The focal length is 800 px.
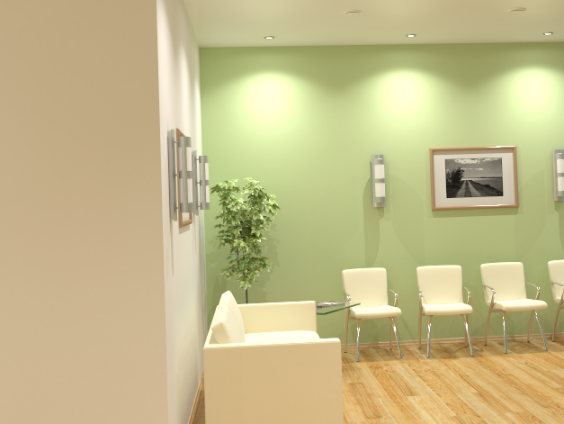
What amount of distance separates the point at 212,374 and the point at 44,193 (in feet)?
5.00

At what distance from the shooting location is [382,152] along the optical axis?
8802 mm

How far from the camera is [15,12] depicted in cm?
459

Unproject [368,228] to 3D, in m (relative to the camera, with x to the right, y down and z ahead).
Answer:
(0.96, 0.18, 8.81)

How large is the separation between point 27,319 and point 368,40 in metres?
5.22

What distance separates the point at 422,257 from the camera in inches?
348

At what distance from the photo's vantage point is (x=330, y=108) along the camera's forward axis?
28.8 ft

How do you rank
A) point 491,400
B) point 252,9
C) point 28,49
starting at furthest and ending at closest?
point 252,9 → point 491,400 → point 28,49

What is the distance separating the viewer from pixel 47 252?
4620 mm

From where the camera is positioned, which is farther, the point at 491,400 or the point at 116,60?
the point at 491,400

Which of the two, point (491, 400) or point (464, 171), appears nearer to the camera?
point (491, 400)

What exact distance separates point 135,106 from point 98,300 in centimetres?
112

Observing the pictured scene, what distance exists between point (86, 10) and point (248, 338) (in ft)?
10.3

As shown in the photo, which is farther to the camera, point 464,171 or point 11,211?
point 464,171

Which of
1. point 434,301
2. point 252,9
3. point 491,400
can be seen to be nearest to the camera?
point 491,400

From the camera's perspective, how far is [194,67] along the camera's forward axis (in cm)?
788

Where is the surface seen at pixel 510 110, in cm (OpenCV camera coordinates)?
(258, -115, 886)

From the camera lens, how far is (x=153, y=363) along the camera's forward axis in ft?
15.3

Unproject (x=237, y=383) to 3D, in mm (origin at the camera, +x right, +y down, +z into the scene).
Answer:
(-274, 1073, 5096)

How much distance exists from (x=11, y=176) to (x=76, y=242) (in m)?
0.52

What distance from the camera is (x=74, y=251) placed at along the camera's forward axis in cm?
462

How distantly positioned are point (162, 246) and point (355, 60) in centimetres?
478

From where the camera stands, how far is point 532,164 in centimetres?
888
